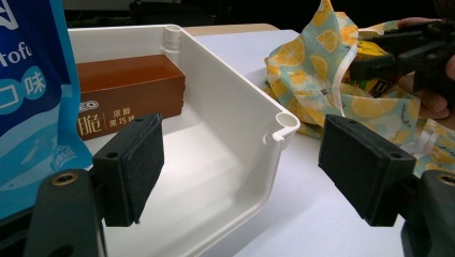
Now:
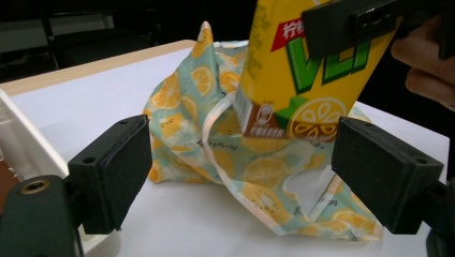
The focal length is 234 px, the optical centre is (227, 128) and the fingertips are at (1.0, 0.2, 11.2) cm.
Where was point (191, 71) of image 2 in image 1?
[316, 35]
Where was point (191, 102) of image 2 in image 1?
[320, 58]
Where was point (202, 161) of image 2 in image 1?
[322, 105]
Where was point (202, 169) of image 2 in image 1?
[319, 113]
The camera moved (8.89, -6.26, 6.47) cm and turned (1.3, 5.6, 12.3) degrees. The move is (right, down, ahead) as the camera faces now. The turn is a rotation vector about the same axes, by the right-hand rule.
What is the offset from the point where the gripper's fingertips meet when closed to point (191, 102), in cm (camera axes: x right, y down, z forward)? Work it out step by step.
Same point in image 1: (320, 58)
Lens distortion: small
Corrected for the turn = (320, 58) rotated by (-1.3, -5.6, -12.3) degrees = (278, 51)
Shift in x = 278 - 191 = 87 px
Pixels from centre = 278 - 227 = 51 px
Depth = (focal length * move right - pixels from centre * move ahead) / shift = (234 * 8.89 - 51 * 6.47) / 87 = (2080.26 - 329.97) / 87 = 1750.29 / 87 = 20.1 cm
Right of the camera = (x - centre x) * depth / focal length = (191 - 227) * 20.1 / 234 = -3.1 cm
Down from the camera = (y - centre y) * depth / focal length = (102 - 128) * 20.1 / 234 = -2.2 cm
Offset = (right, down, depth) - fingertips = (-3.1, -2.2, 20.1) - (1.0, 0.2, 11.2) = (-4.1, -2.4, 8.9) cm
Between the fingers? no
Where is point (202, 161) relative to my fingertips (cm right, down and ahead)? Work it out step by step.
Same point in image 1: (322, 105)
Lens distortion: small
Corrected for the turn = (322, 105) rotated by (-1.3, -5.6, -12.3) degrees = (290, 94)
Shift in x = 290 - 202 = 88 px
Pixels from centre = 290 - 227 = 63 px
Depth = (focal length * move right - pixels from centre * move ahead) / shift = (234 * 8.89 - 63 * 6.47) / 88 = (2080.26 - 407.61) / 88 = 1672.65 / 88 = 19.0 cm
Right of the camera = (x - centre x) * depth / focal length = (202 - 227) * 19.0 / 234 = -2.0 cm
Down from the camera = (y - centre y) * depth / focal length = (161 - 128) * 19.0 / 234 = 2.7 cm
Offset = (right, down, depth) - fingertips = (-2.0, 2.7, 19.0) - (1.0, 0.2, 11.2) = (-3.0, 2.5, 7.8) cm
Between the fingers? no
